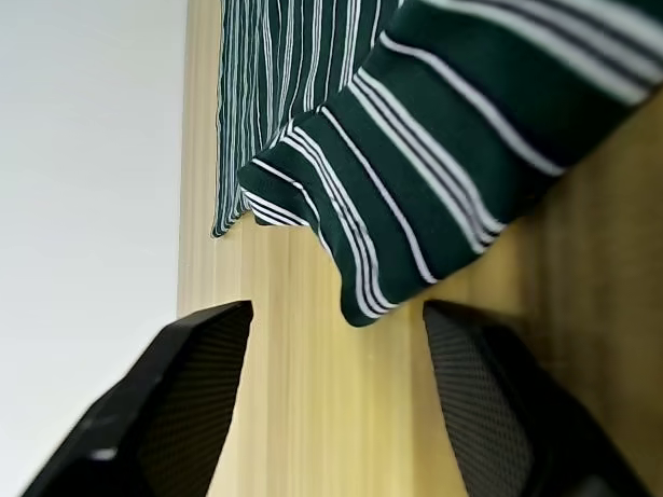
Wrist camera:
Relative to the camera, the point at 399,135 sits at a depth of 11 centimeters.
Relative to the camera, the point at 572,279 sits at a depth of 8 centimeters.
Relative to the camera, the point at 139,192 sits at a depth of 60 centimeters.
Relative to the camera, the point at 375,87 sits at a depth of 11 centimeters.
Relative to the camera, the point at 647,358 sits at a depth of 6 centimeters.
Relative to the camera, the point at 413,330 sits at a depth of 11 centimeters.
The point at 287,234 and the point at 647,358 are 16 centimeters apart.
